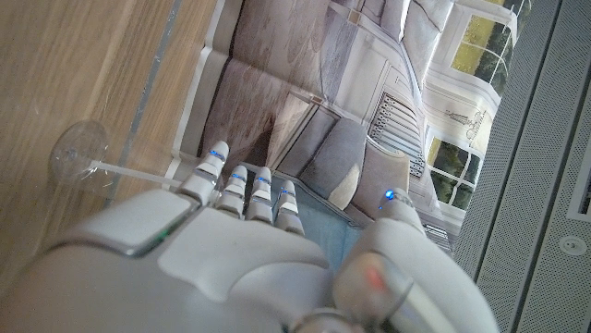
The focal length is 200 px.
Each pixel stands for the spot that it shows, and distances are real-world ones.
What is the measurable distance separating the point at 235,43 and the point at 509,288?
1582mm

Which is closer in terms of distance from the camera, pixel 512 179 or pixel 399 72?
pixel 399 72

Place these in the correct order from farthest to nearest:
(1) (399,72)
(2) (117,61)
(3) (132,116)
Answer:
(1) (399,72) → (3) (132,116) → (2) (117,61)

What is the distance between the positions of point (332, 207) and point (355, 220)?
0.075 m

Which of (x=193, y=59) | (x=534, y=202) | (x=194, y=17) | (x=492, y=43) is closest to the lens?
(x=194, y=17)

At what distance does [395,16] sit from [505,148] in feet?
4.053

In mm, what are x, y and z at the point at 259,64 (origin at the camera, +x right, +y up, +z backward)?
(-67, 210, -435)

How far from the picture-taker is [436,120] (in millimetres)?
641

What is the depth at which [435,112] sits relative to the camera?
638 mm

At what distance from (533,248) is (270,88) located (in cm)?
146.9

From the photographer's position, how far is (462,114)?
62.5 cm

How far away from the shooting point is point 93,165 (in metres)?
0.241

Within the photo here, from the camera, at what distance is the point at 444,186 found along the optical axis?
0.653m

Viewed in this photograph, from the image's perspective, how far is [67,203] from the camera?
0.222 meters

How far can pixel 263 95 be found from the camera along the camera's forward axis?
0.438 m

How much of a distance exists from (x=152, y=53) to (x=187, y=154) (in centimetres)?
22.2

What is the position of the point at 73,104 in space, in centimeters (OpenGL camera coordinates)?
(-20.3, 5.8, -19.0)

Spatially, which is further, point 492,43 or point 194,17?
point 492,43

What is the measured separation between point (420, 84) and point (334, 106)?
1.131 ft

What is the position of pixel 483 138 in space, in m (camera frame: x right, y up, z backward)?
(0.614, 0.098, -0.655)

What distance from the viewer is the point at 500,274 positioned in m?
1.081

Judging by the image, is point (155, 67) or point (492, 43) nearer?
point (155, 67)

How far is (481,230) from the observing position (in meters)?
1.175
